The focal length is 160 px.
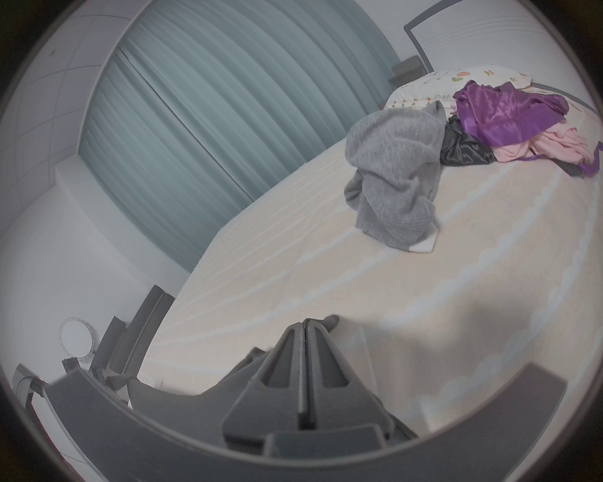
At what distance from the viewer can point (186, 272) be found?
2035 millimetres

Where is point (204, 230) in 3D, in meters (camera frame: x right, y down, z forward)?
(-1.106, -0.110, 1.669)

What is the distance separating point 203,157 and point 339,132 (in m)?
1.173

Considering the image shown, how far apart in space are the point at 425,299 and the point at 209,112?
1.630 metres

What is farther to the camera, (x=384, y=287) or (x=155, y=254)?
(x=155, y=254)

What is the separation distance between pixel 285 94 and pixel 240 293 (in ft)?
4.387

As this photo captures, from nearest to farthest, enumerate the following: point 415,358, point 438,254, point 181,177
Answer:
1. point 415,358
2. point 438,254
3. point 181,177

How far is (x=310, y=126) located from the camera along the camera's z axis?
3.598ft

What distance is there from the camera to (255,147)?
1.181 meters

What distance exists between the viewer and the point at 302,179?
0.692 metres

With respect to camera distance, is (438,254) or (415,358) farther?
(438,254)

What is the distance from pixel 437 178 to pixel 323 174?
0.410 metres

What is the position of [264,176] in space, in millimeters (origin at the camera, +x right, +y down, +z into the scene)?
(-327, -543, 1326)

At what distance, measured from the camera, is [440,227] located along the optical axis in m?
0.159

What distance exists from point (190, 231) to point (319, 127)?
67.84 inches

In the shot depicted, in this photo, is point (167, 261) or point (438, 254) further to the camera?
point (167, 261)

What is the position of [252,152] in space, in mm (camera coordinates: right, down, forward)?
(-404, -720, 1204)

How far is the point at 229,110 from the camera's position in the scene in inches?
39.19

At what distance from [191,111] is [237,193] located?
0.844 metres

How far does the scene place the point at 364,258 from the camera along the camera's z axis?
0.203m

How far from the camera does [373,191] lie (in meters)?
0.182

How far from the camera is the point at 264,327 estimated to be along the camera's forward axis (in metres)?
0.226

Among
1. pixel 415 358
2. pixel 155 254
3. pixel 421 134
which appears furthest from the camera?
pixel 155 254
